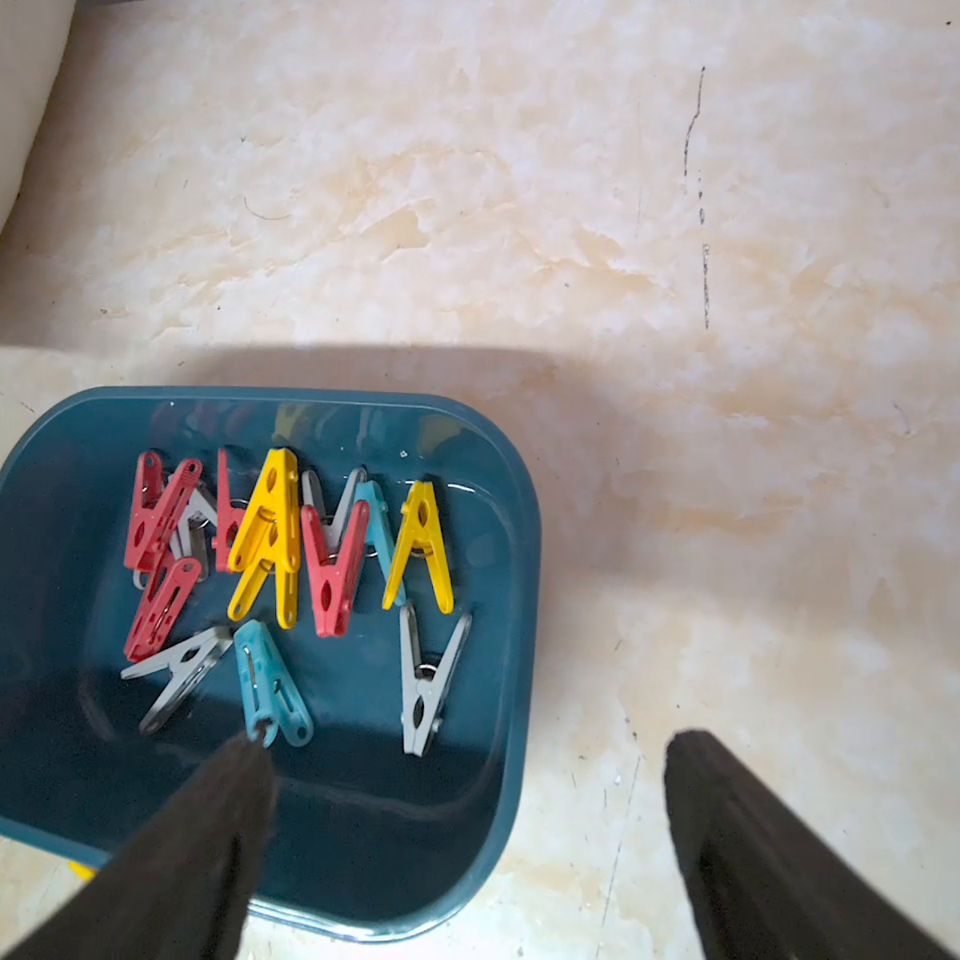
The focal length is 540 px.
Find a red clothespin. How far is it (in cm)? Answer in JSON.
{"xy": [336, 578], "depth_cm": 23.1}
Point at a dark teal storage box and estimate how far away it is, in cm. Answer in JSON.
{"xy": [389, 825], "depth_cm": 21.8}
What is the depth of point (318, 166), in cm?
33.8
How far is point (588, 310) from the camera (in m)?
0.269
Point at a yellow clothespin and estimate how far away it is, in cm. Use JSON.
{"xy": [421, 538], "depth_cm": 23.9}
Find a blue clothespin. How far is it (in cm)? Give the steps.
Pixel: (272, 702)
Opposite edges: (237, 630), (282, 731)
Apparent size = sqrt((282 - 237)**2 + (731 - 630)**2) = 111 px
Physical size ~ 4.8 cm
Distance = focal length * physical size / apparent size = 540 * 4.8 / 111 = 23.4 cm
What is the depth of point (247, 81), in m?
0.374
